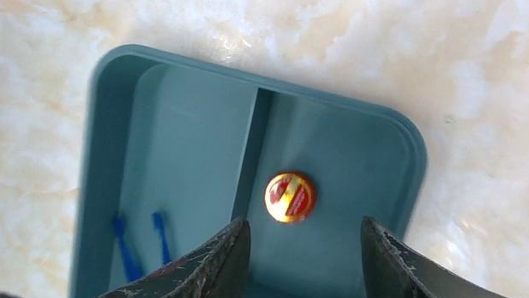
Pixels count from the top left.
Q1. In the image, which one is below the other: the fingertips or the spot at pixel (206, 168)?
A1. The fingertips.

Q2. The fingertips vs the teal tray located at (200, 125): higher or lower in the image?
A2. Lower.

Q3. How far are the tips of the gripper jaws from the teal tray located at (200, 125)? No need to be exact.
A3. 8 centimeters.

